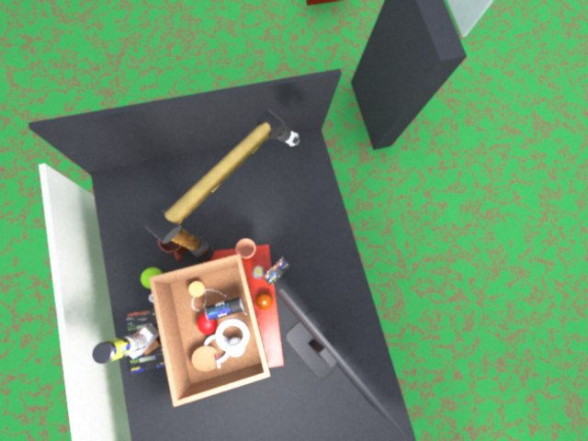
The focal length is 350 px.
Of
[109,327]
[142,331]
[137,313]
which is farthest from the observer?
[109,327]

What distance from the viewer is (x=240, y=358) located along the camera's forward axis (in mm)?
1297

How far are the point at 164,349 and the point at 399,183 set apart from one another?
1750mm

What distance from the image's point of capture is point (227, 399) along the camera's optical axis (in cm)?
126.7

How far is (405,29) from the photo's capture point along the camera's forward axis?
164.6 centimetres

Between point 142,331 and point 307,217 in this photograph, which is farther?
point 307,217

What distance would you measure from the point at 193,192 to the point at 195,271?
421 millimetres

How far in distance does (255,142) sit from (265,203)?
20.78 inches

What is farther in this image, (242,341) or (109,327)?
(109,327)

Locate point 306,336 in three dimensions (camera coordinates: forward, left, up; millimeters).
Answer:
(1334, -48, -448)

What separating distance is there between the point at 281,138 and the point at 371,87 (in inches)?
51.23

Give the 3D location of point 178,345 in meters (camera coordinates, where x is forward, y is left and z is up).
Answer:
(1.226, 0.408, -0.444)

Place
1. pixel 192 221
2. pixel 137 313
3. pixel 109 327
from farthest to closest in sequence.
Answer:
pixel 109 327 → pixel 192 221 → pixel 137 313

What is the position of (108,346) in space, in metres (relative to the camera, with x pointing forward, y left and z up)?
(0.884, 0.472, -0.322)

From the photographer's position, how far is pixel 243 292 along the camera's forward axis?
1354 mm

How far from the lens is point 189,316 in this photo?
51.75 inches

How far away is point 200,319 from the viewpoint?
1.25 metres

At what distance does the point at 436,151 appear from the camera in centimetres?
236.4

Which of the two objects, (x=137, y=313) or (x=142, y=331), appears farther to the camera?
(x=137, y=313)

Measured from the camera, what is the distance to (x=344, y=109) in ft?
7.77

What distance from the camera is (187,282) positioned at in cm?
134.2

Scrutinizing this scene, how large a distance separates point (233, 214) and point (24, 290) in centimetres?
139.6

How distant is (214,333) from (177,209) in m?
0.66
